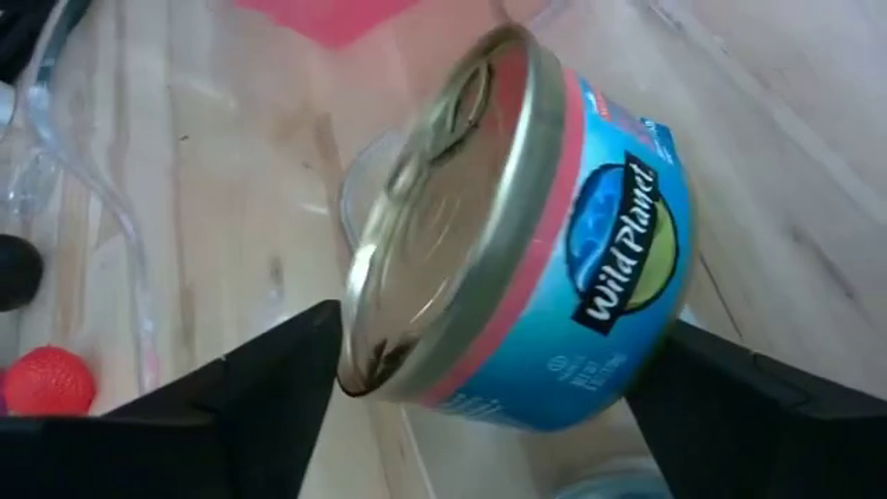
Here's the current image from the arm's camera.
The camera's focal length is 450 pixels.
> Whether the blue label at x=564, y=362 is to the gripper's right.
yes
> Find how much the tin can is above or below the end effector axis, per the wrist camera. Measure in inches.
up by 1.2 inches
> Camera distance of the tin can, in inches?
approx. 2.7 inches
